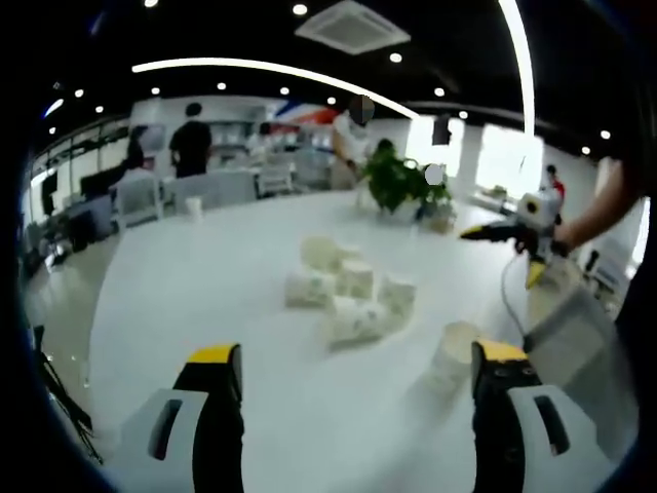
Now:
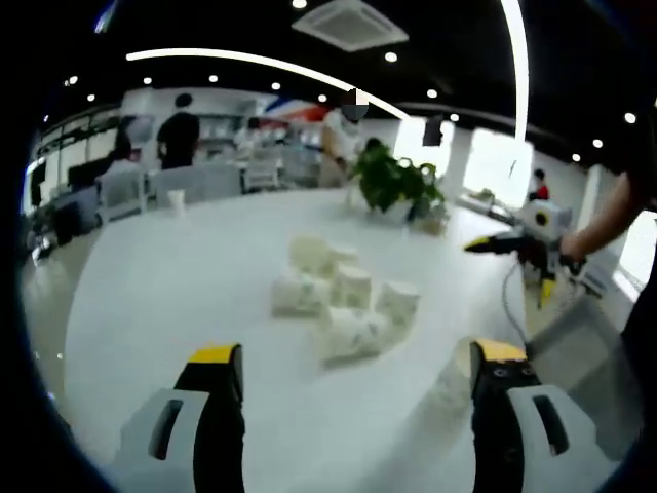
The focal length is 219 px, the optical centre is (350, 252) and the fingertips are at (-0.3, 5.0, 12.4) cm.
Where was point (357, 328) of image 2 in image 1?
[357, 316]
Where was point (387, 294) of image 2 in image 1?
[387, 285]
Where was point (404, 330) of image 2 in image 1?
[403, 318]
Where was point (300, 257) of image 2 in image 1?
[310, 255]
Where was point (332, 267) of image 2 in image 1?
[338, 263]
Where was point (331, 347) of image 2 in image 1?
[335, 334]
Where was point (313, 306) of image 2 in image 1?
[320, 298]
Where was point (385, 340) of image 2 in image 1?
[384, 327]
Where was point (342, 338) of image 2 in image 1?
[344, 325]
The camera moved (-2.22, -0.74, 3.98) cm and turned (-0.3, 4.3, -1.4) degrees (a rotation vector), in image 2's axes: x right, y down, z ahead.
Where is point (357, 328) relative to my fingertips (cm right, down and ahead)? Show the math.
Same point in image 1: (357, 316)
Lens distortion: small
Corrected for the turn = (357, 316) rotated by (0.3, -4.3, 1.4) degrees = (339, 315)
Parallax in x = 339 - 357 = -18 px
Pixels from centre = 339 - 350 = -11 px
Depth = (focal length × move right - pixels from centre × move ahead) / parallax = (219 × (-2.22) - (-11) × 3.98) / (-18) = (-486.18 - (-43.78)) / (-18) = -442.4 / (-18) = 24.6 cm
Right of the camera ≈ 0.8 cm
Down from the camera ≈ 8.9 cm
From the fingertips = (right, down, depth) - fingertips = (0.8, 8.9, 24.6) - (-0.3, 5.0, 12.4) = (1.1, 3.9, 12.2) cm
Would the fingertips close on that exact spot? no
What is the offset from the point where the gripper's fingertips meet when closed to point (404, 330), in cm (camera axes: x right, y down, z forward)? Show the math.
Same point in image 1: (403, 318)
Lens distortion: small
Corrected for the turn = (403, 318) rotated by (0.3, -4.3, 1.4) degrees = (384, 317)
Parallax in x = 384 - 404 = -20 px
Pixels from centre = 384 - 350 = 34 px
Depth = (focal length × move right - pixels from centre × move ahead) / parallax = (219 × (-2.22) - 34 × 3.98) / (-20) = (-486.18 - 135.32) / (-20) = -621.5 / (-20) = 31.1 cm
Right of the camera ≈ 8.2 cm
Down from the camera ≈ 11.8 cm
From the fingertips = (right, down, depth) - fingertips = (8.2, 11.8, 31.1) - (-0.3, 5.0, 12.4) = (8.5, 6.8, 18.7) cm
Would the fingertips close on that exact spot? no
